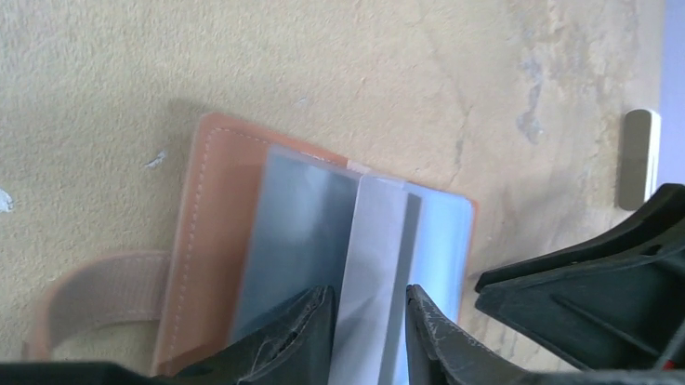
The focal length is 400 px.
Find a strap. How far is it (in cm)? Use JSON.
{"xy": [111, 292], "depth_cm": 11.3}
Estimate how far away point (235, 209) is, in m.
0.13
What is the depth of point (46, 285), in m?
0.10
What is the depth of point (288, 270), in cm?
14.5
